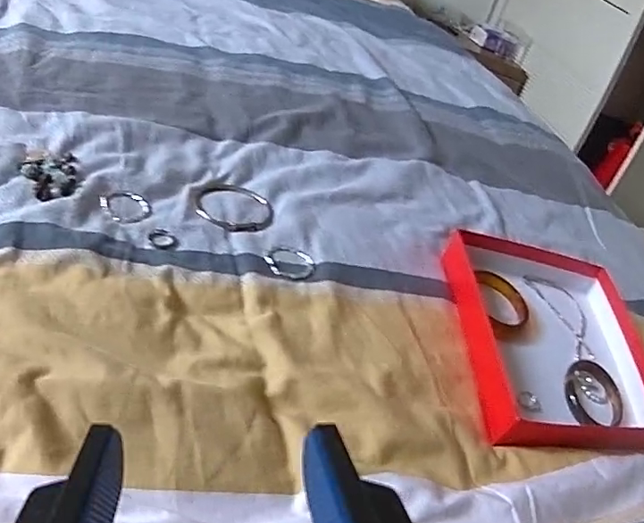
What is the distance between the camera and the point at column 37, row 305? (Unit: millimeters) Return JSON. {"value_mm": 314}
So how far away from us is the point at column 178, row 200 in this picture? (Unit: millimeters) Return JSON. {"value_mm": 457}
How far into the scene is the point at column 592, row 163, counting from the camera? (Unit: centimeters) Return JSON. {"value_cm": 178}
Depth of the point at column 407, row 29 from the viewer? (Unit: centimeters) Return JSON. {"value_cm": 124}
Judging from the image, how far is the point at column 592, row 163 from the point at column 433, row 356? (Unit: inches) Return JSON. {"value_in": 66}
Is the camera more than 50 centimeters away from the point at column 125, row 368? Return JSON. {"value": false}
